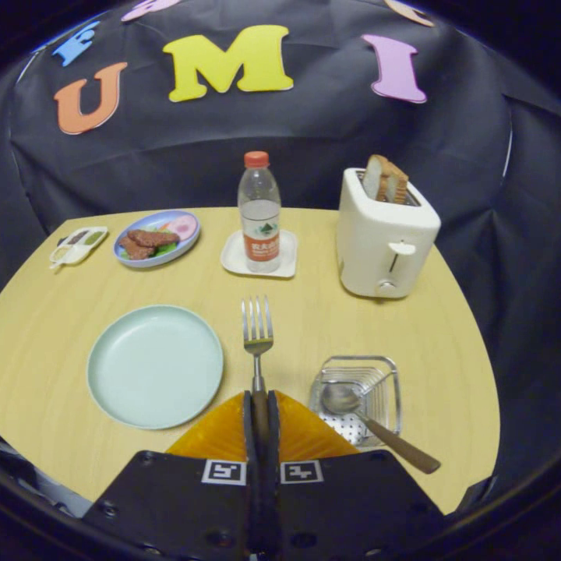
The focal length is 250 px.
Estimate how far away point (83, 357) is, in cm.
32.6
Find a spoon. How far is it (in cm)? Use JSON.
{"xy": [340, 402], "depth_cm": 25.8}
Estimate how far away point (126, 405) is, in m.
0.267
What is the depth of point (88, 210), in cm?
76.4
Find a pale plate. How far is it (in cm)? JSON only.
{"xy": [153, 363], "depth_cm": 32.0}
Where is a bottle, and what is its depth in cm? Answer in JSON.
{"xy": [258, 185], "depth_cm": 32.0}
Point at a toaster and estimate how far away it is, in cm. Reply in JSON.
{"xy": [386, 231], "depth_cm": 29.3}
